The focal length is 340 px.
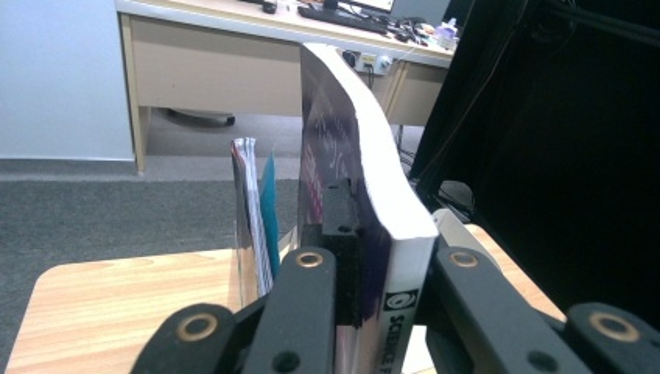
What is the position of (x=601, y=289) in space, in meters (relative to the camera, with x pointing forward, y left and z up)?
(1.173, -0.948, -0.358)

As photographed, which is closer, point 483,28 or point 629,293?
point 629,293

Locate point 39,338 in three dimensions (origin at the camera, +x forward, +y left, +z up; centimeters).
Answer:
(37.6, 32.6, -17.0)

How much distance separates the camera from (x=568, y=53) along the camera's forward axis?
4.159 feet

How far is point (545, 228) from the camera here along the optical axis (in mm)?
1383

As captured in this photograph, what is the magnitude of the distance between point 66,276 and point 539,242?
1.57 m

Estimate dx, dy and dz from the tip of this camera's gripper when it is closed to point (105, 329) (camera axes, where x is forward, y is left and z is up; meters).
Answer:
(0.287, 0.280, -0.163)

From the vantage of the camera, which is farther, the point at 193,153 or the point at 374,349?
the point at 193,153

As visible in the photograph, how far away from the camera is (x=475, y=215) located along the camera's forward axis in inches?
69.93

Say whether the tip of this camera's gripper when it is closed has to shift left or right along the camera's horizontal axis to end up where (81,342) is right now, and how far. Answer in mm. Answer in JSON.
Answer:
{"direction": "left", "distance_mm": 295}

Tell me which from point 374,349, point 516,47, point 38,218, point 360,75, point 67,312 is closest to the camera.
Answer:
point 374,349

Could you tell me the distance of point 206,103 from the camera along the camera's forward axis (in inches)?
57.80

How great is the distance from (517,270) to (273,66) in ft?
3.95

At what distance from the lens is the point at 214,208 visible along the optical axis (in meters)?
1.49

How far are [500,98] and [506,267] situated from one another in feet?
3.48

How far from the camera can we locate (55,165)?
1407 mm

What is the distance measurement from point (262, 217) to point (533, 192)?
1.52 metres

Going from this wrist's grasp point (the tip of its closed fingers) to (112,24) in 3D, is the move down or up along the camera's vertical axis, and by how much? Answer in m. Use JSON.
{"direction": "up", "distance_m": 0.571}

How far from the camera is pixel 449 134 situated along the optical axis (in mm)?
1580

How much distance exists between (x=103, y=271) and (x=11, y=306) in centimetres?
85.1

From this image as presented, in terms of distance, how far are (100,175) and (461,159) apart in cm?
168.8

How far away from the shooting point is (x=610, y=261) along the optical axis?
1147 millimetres

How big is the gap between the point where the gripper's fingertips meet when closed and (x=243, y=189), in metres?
0.14

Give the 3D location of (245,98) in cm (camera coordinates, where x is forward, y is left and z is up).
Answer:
(151.0, 38.5, 39.4)

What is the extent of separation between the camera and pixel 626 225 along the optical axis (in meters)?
1.11

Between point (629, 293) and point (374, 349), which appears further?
point (629, 293)

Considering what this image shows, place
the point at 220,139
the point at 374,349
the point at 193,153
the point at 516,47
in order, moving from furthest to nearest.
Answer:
the point at 220,139, the point at 193,153, the point at 516,47, the point at 374,349
